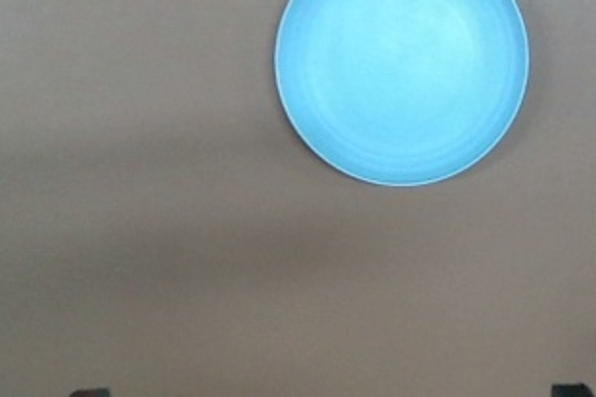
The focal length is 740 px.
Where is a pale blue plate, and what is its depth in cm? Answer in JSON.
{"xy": [403, 41], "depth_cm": 60.2}
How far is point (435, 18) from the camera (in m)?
0.599
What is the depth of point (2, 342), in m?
0.643
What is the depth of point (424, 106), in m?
0.609
